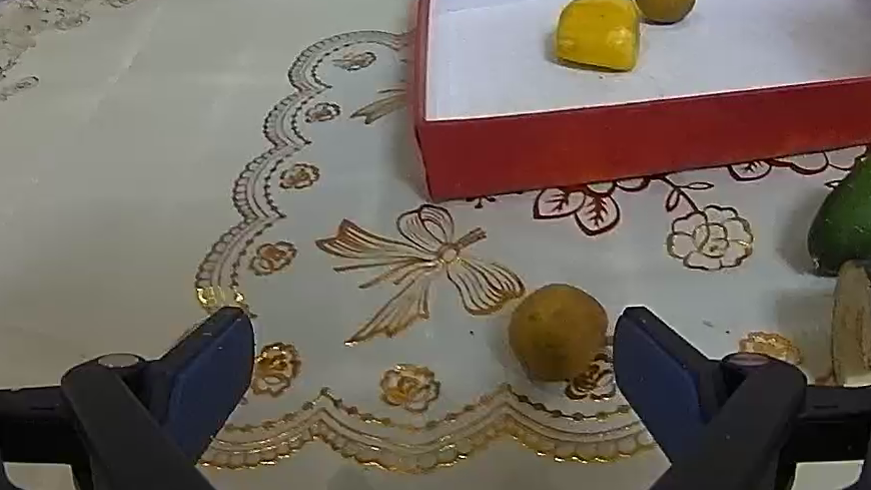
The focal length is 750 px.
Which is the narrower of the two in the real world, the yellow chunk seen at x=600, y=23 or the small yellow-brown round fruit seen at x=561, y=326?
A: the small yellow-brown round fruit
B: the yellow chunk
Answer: A
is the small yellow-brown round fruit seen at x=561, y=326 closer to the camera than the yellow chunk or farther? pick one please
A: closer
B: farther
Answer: A
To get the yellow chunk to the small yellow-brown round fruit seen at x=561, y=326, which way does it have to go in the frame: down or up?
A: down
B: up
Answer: A
